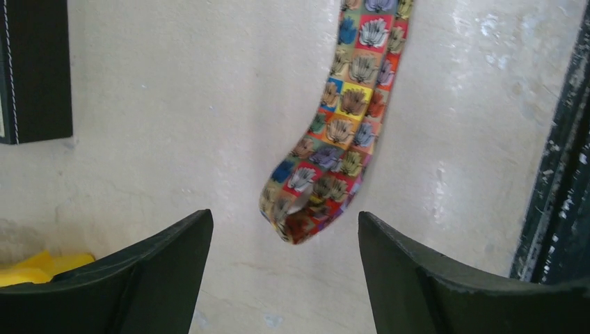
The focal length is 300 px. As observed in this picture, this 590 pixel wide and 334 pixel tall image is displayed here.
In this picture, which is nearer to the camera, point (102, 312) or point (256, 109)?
point (102, 312)

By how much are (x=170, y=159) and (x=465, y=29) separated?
0.772 feet

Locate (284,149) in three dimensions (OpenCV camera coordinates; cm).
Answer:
(-1.1, -1.4, 23.0)

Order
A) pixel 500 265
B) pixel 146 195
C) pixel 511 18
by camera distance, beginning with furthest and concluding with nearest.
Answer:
pixel 146 195, pixel 500 265, pixel 511 18

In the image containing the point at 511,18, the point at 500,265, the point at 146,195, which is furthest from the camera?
the point at 146,195

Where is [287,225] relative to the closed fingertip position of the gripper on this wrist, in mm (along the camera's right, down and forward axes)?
(-1, 17, 69)

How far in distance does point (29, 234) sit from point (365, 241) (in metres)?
0.33

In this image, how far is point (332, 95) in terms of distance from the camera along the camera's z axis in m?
0.21

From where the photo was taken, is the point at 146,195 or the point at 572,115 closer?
the point at 572,115

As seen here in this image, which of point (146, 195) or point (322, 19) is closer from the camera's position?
point (322, 19)

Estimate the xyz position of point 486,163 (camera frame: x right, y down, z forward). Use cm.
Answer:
(13.3, -0.3, 21.1)

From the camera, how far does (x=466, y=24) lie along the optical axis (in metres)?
0.19

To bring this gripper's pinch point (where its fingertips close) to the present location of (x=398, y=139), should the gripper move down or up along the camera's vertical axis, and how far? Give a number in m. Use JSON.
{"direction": "up", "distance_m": 0.045}

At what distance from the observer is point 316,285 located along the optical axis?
25.2 cm

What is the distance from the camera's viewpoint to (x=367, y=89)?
8.01 inches

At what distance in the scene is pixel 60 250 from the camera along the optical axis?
0.929 ft

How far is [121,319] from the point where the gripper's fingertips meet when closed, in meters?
0.09

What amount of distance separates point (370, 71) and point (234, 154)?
0.12m

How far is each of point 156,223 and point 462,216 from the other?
25.0cm

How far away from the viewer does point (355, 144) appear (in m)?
0.21

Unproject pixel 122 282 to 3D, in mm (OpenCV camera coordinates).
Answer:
(-43, 28, 73)

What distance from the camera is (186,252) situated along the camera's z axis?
4.47 inches

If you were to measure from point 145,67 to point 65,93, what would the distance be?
0.239ft

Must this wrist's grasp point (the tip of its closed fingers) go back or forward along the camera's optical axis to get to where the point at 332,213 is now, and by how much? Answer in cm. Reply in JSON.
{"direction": "forward", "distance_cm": 7.7}

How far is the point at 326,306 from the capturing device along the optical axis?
10.06 inches

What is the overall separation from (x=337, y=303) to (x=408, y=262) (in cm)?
19.0

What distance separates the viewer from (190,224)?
0.393 ft
